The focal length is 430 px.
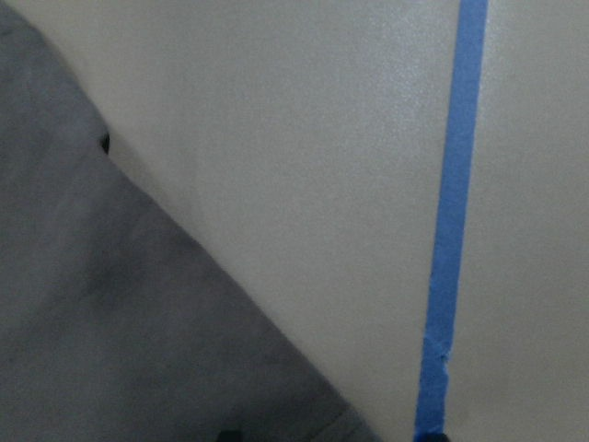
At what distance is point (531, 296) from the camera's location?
14.8cm

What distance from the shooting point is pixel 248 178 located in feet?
0.510

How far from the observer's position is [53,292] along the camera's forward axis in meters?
0.154

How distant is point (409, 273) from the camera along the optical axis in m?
0.150

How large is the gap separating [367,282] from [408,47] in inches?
3.45

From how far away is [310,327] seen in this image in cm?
15.0

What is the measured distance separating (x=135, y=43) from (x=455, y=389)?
0.171 metres

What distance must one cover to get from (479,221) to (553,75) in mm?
61

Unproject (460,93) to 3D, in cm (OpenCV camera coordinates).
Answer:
(6.0, -4.6, 15.5)

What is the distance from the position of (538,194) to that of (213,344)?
0.418ft

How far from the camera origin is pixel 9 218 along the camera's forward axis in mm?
157

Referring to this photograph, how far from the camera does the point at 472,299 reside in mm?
149

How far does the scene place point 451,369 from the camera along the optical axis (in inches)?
5.78

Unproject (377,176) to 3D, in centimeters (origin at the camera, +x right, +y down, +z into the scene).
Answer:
(3.0, -1.6, 15.4)

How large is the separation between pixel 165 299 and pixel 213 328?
0.020 metres

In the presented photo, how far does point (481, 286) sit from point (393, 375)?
4.4cm

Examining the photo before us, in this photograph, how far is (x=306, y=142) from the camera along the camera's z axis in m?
0.156

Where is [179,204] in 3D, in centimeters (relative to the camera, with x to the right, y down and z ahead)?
(-4.2, -0.5, 15.6)
